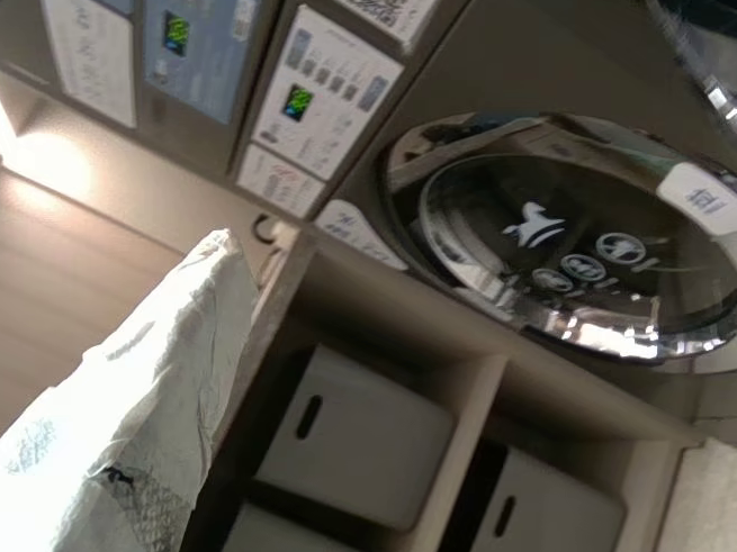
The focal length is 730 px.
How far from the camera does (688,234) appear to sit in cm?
73.6

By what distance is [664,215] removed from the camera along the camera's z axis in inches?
28.61

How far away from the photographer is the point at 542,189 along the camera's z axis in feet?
2.564

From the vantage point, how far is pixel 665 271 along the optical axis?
2.678 ft
